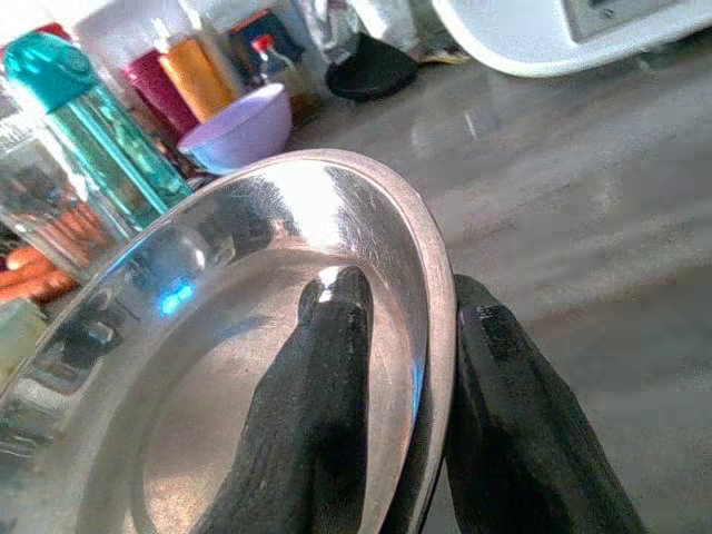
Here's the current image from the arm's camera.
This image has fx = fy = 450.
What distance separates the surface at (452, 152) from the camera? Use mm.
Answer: 309 mm
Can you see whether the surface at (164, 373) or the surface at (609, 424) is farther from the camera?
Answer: the surface at (164, 373)
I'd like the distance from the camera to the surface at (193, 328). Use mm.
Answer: 189 mm
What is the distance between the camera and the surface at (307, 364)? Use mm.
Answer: 67 mm
